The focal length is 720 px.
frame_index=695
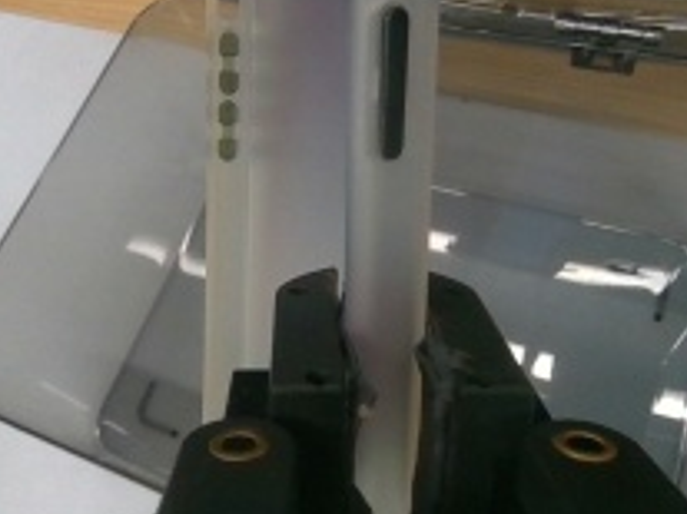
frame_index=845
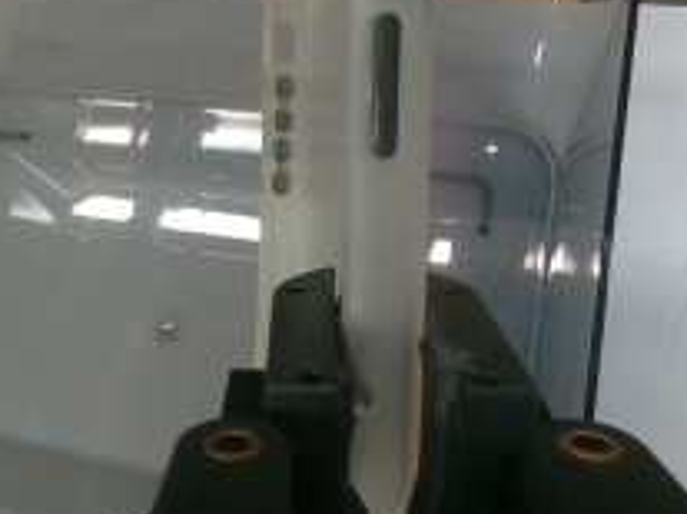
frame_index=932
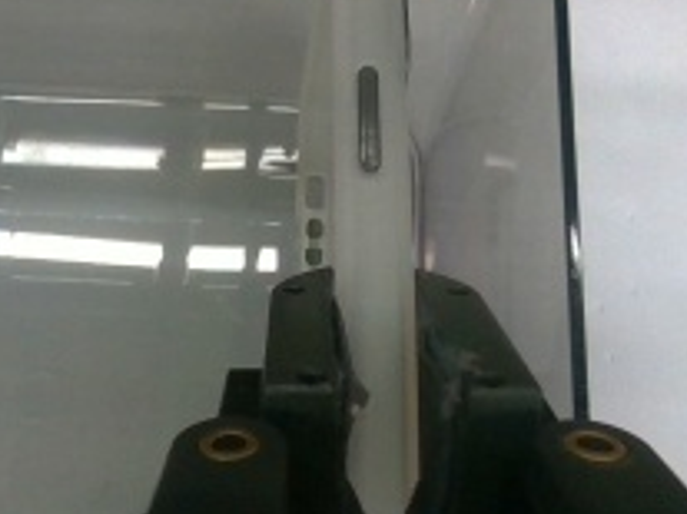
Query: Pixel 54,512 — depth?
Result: 0.160 m.
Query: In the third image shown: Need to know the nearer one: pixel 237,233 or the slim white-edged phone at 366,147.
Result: The slim white-edged phone at 366,147.
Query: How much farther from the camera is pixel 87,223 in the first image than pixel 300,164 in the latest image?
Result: 0.082 m.
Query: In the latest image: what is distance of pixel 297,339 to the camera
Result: 0.087 m.
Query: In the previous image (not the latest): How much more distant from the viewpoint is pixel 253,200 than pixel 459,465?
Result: 0.162 m.
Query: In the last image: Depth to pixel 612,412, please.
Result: 0.175 m.
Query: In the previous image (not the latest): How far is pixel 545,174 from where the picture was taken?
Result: 0.225 m.
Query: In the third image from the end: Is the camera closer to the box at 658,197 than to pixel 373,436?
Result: No.
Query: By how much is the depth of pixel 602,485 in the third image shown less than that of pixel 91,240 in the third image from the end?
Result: 0.209 m.
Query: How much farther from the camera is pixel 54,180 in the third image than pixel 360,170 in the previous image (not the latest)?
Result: 0.098 m.
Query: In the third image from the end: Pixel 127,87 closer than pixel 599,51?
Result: No.
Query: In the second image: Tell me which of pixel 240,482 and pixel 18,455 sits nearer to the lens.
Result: Pixel 240,482.
